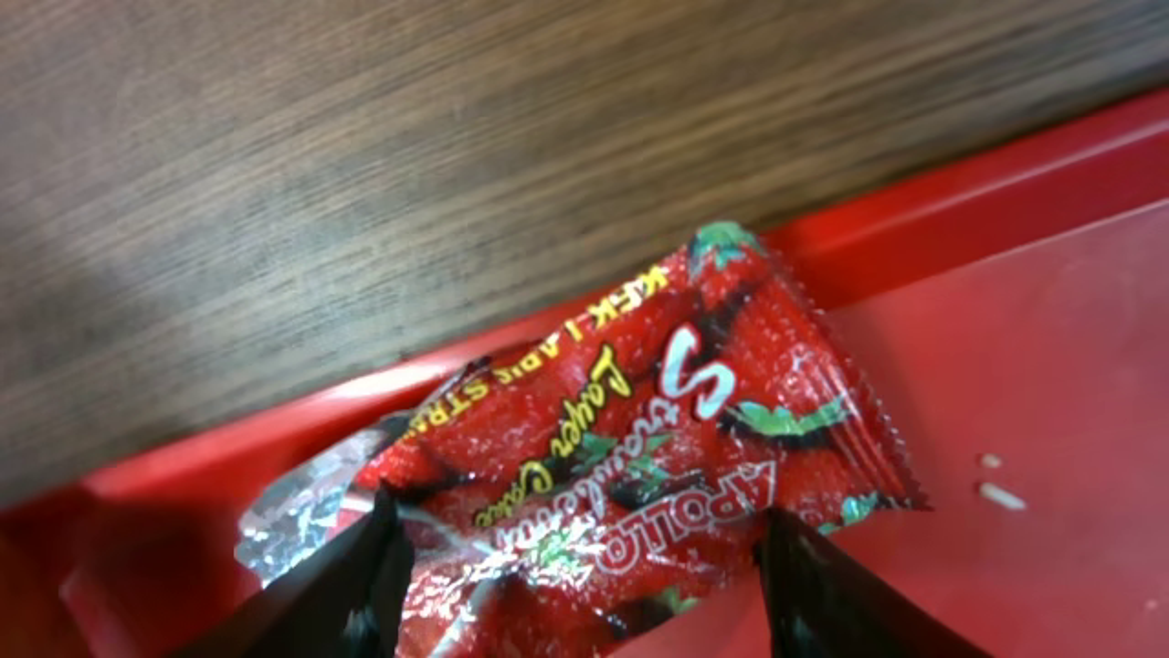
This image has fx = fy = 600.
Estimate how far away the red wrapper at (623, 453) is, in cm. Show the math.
Physical size ≈ 6.7 cm
Edges: (416, 550), (840, 353)
Apparent size = √((840 - 416)² + (550 - 353)²) = 468 px
Depth = focal length × physical size / apparent size = 600 × 6.7 / 468 = 8.6 cm
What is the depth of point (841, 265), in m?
0.083
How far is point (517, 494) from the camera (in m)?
0.085
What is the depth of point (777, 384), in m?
0.080
